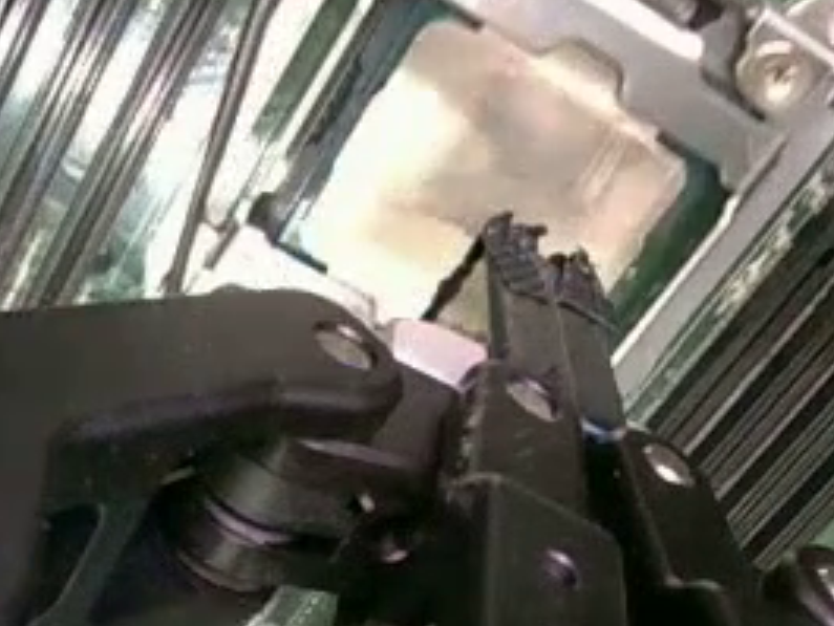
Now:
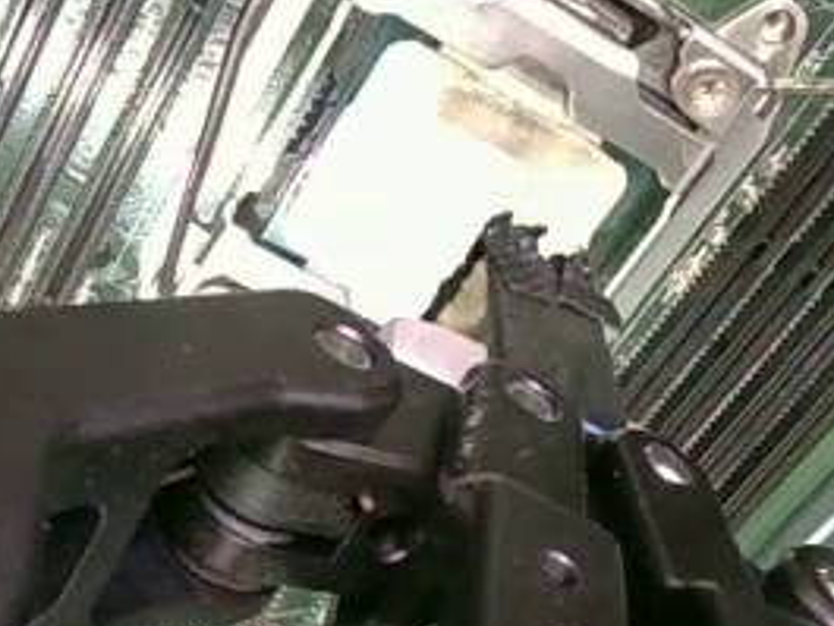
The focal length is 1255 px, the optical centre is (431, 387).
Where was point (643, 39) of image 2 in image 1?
[707, 19]
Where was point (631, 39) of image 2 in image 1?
[693, 19]
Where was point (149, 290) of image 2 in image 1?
[153, 296]
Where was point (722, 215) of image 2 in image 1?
[786, 216]
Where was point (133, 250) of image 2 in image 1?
[137, 253]
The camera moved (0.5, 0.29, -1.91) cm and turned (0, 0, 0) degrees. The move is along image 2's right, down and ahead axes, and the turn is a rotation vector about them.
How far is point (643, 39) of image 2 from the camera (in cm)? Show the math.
In image 1: (707, 19)
Lens distortion: small
With the camera's turn undone = (707, 19) rotated by (0, 0, 0) degrees = (707, 19)
Disparity in x = 707 − 643 = 64 px
Pixels from centre = 707 − 431 = 276 px
Depth = (focal length × move right − pixels from centre × move ahead) ÷ disparity = (1255 × 0.5 − 276 × (-1.91)) ÷ 64 = (627.5 − (-527.16)) ÷ 64 = 1154.66 ÷ 64 = 18.0 cm
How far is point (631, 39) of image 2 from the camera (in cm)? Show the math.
In image 1: (693, 19)
Lens distortion: small
With the camera's turn undone = (693, 19) rotated by (0, 0, 0) degrees = (693, 19)
Disparity in x = 693 − 631 = 62 px
Pixels from centre = 693 − 431 = 262 px
Depth = (focal length × move right − pixels from centre × move ahead) ÷ disparity = (1255 × 0.5 − 262 × (-1.91)) ÷ 62 = (627.5 − (-500.42)) ÷ 62 = 1127.92 ÷ 62 = 18.2 cm
